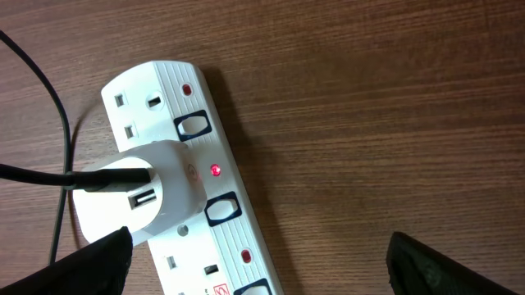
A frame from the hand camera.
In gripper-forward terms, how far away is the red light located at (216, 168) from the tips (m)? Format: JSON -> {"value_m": 0.072}
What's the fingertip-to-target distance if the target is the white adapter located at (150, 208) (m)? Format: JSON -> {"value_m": 0.062}
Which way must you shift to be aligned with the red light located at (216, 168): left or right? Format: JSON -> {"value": "left"}
